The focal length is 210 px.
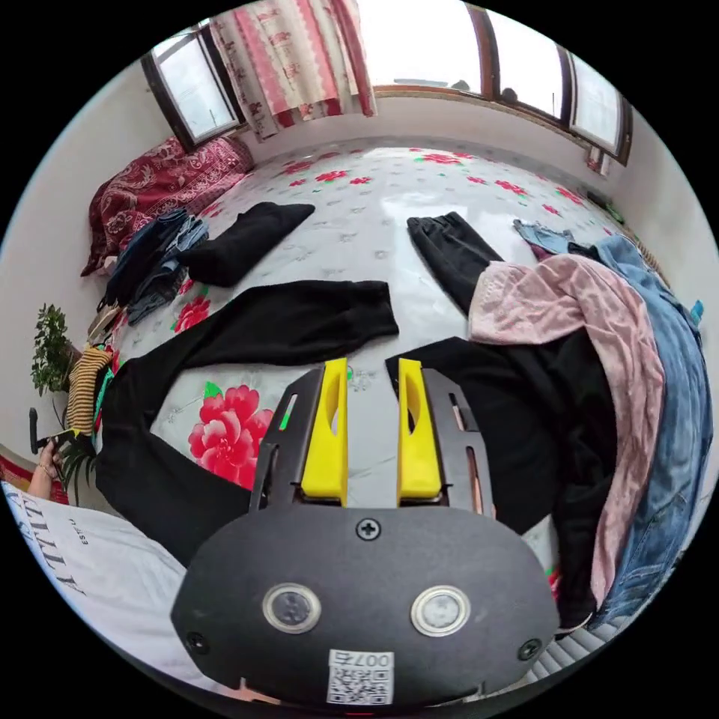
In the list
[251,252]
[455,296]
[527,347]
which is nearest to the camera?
[527,347]

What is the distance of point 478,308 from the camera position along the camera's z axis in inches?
11.57

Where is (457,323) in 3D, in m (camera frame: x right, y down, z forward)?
(0.155, -0.071, 0.313)

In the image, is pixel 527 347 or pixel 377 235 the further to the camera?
pixel 377 235

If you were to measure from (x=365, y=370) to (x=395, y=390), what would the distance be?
55 mm

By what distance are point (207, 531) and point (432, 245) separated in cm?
66.0

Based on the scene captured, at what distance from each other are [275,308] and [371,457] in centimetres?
30.6

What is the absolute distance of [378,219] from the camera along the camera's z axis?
1.489 feet

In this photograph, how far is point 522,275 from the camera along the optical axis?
290 millimetres

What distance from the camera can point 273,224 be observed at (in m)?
0.442

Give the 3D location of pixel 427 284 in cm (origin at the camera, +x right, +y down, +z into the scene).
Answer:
(12.0, -15.1, 35.2)

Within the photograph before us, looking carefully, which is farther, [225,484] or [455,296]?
[455,296]

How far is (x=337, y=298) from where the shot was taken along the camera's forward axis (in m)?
0.341

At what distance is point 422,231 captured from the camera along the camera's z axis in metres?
0.375

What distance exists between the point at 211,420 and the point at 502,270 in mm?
576

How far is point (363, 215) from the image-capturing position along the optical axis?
18.51 inches

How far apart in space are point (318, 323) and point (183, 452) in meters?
0.352

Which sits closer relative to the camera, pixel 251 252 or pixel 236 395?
pixel 236 395

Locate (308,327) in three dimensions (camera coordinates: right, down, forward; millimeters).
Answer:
(-86, -67, 338)

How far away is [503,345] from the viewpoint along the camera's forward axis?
268 mm

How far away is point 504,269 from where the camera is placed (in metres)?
0.301

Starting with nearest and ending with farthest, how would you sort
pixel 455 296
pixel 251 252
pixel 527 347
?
pixel 527 347
pixel 455 296
pixel 251 252

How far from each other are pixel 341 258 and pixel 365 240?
0.080 m
